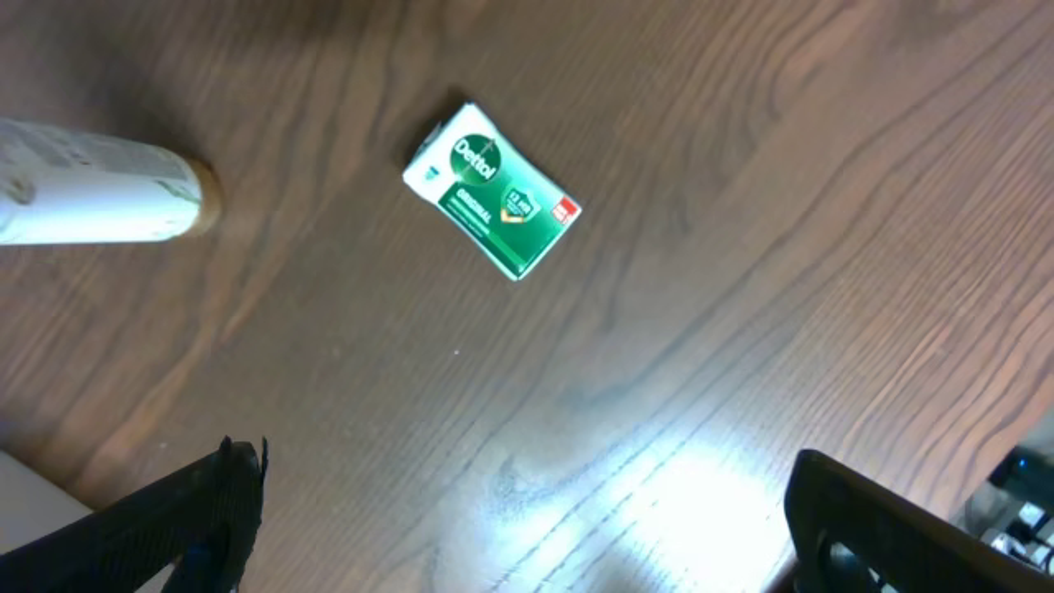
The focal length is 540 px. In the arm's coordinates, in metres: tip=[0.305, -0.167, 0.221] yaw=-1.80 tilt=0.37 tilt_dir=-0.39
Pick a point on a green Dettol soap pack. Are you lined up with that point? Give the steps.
Green Dettol soap pack: at (470, 173)
Going straight down, the gripper lands at: (500, 326)
Offset right in the picture ≈ -0.017 m
Offset up in the picture ≈ 0.087 m
Picture right, in the arm's axes = (cos(yaw), sin(yaw)) = (cos(-1.80), sin(-1.80)) = (-0.227, -0.974)
Picture up, in the arm's axes = (-sin(yaw), cos(yaw)) = (0.974, -0.227)
Move = offset right × picture right + offset up × picture up = -0.017 × (-0.227, -0.974) + 0.087 × (0.974, -0.227) = (0.089, -0.003) m
New position = tip + move = (0.305, -0.167) + (0.089, -0.003) = (0.394, -0.170) m
Distance to move = √(0.089² + (-0.003)²) = 0.089 m
Lined up (within 0.02 m)? 0.089 ≥ 0.02, so no
